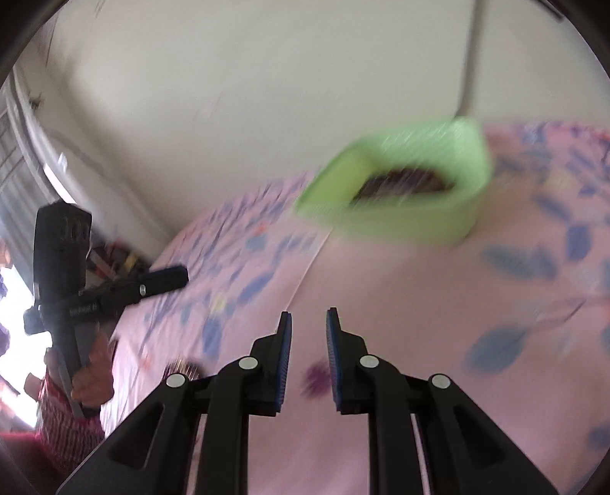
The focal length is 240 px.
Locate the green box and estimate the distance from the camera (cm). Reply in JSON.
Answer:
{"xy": [402, 221], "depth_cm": 15.7}

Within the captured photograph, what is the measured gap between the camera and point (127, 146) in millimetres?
507

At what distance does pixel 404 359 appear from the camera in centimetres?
12.3

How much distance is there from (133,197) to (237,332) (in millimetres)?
778

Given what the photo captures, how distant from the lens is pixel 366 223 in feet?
0.580

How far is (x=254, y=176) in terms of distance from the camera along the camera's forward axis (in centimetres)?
46.8

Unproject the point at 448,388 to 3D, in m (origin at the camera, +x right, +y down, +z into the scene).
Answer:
(0.049, 0.048, 0.059)

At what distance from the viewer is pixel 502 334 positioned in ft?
0.310

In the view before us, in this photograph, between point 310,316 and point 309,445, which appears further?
point 310,316

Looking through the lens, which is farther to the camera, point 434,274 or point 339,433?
point 434,274

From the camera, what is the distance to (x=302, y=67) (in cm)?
25.8

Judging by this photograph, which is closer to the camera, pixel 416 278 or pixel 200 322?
pixel 416 278

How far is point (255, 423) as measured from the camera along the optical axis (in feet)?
0.454

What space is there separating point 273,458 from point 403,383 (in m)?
0.120

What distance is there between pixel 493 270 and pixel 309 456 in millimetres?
174

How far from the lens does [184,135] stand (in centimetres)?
42.5

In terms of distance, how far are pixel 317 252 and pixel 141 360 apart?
0.348m

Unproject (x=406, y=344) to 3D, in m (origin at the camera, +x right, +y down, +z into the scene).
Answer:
(0.064, 0.060, 0.129)
